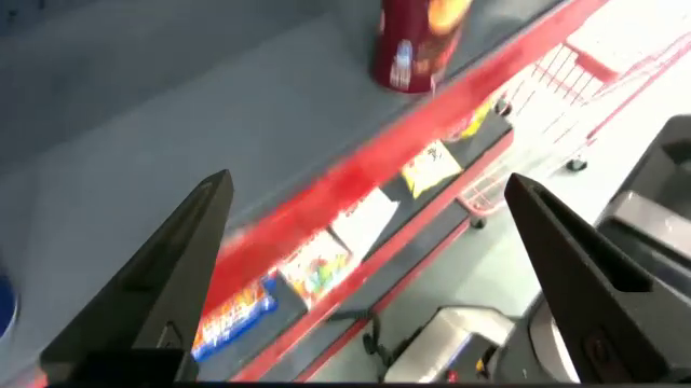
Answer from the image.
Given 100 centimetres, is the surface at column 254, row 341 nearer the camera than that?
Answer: Yes
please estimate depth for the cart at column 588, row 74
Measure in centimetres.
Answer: ~72.0 centimetres
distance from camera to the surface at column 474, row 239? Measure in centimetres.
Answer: ~124.8 centimetres
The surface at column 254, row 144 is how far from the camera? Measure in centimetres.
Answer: ~26.4 centimetres
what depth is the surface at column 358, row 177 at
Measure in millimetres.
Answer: ~272 millimetres
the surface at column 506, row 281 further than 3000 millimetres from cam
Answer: No
